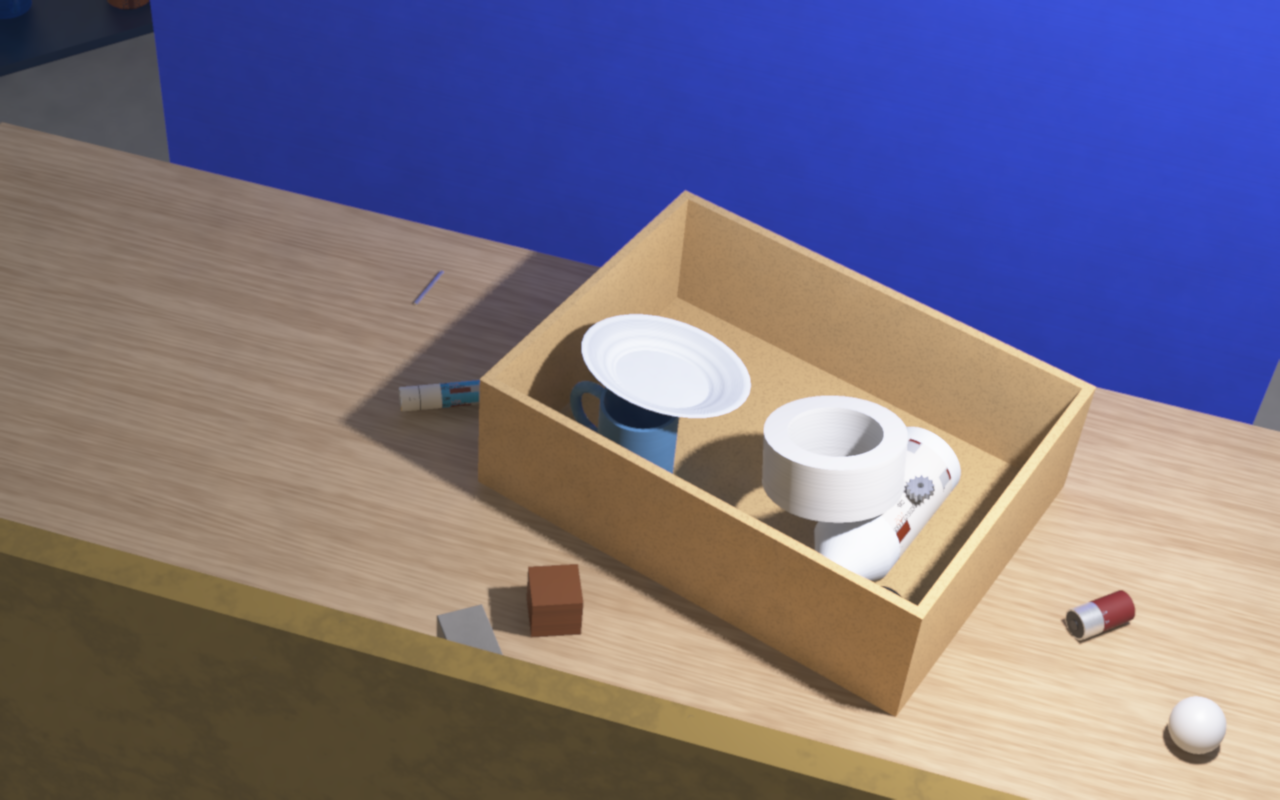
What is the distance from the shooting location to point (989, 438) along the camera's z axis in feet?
5.70

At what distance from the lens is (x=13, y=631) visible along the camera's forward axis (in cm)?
103.6

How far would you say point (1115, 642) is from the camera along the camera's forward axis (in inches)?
63.53

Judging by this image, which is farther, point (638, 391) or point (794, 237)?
point (794, 237)

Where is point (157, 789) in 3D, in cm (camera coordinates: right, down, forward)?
(-26.4, 21.3, 110.5)

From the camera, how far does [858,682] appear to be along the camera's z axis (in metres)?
1.55

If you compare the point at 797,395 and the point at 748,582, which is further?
the point at 797,395

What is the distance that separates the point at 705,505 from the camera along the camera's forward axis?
1530 millimetres

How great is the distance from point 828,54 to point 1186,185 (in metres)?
0.39

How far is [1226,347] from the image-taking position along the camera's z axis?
2.18 meters

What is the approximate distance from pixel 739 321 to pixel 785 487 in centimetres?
29.8

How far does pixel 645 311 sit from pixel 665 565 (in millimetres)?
296

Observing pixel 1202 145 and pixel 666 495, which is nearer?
pixel 666 495

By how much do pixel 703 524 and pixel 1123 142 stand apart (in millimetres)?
747

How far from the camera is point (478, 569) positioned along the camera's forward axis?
5.318ft

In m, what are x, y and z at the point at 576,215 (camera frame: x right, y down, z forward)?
(-0.072, -0.210, 2.304)

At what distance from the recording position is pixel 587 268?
1.89 metres

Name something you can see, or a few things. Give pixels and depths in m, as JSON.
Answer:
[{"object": "ball", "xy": [1197, 725], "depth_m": 1.514}, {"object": "cube", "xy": [554, 600], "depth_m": 1.554}]
